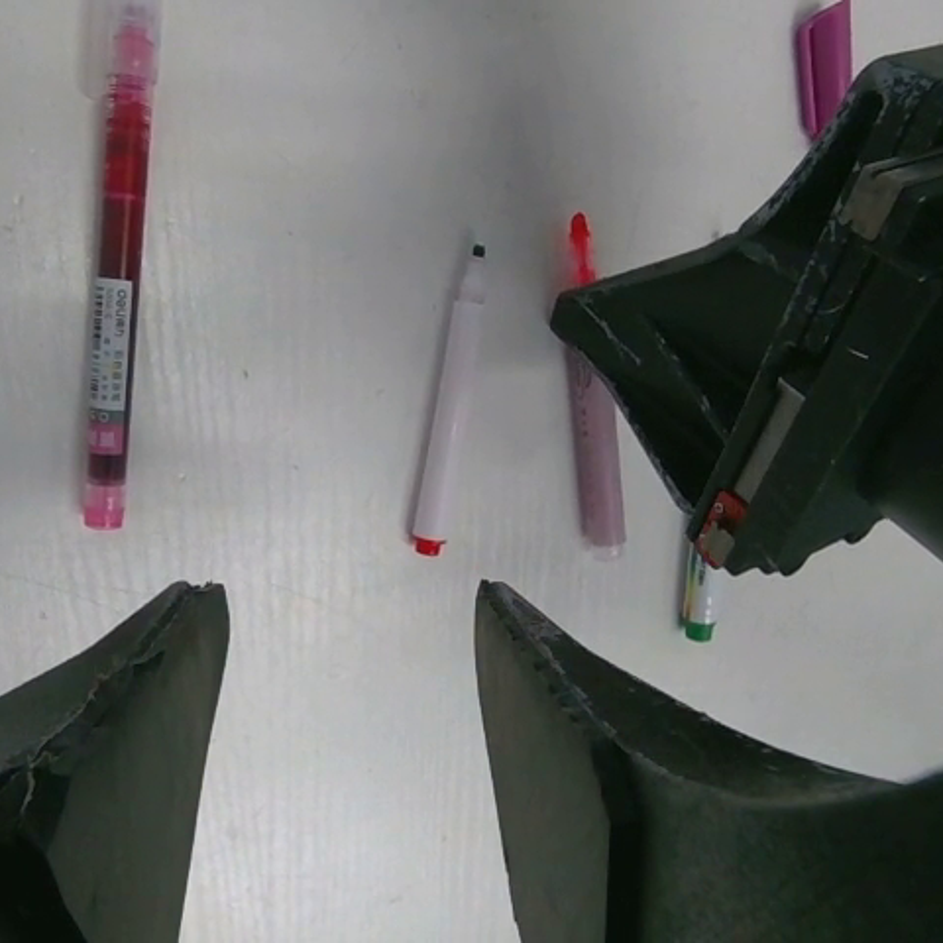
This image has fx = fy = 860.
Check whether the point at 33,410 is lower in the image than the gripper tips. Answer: no
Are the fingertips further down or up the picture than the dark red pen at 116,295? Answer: down
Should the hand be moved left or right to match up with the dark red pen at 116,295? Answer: left
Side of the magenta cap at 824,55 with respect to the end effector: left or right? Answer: right
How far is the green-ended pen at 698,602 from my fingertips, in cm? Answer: approx. 18.8 cm
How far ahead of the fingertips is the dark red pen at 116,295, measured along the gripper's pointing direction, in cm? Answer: approx. 7.4 cm
